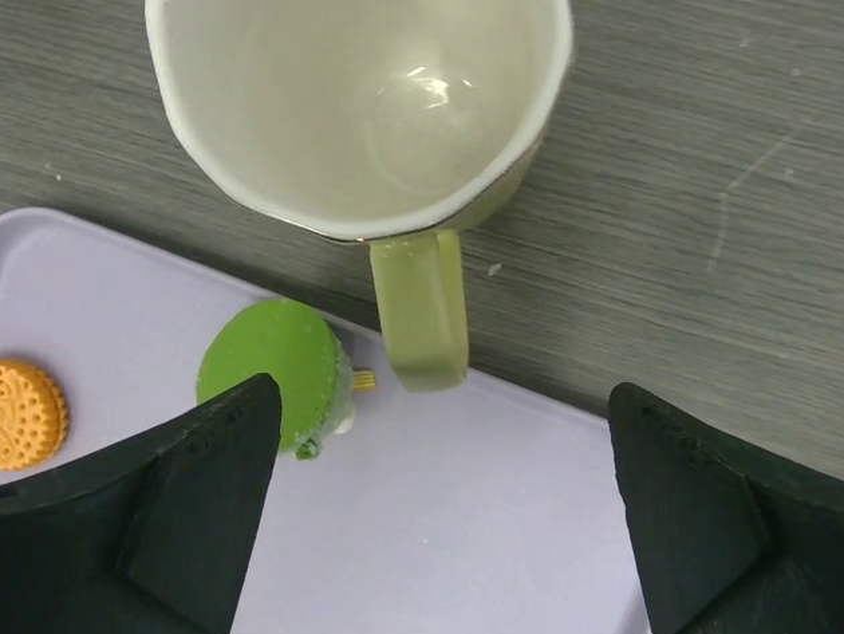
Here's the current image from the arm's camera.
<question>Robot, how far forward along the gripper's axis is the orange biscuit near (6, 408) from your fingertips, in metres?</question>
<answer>0.044 metres</answer>
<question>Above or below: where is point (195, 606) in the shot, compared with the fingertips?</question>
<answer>Below</answer>
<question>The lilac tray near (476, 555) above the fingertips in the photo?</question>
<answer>No</answer>
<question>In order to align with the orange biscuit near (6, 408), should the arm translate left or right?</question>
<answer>Left</answer>
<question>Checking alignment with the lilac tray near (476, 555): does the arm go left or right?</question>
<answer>Right</answer>
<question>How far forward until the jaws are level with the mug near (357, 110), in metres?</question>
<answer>0.110 metres</answer>
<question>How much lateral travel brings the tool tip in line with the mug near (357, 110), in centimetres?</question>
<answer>Left 3.1 centimetres</answer>
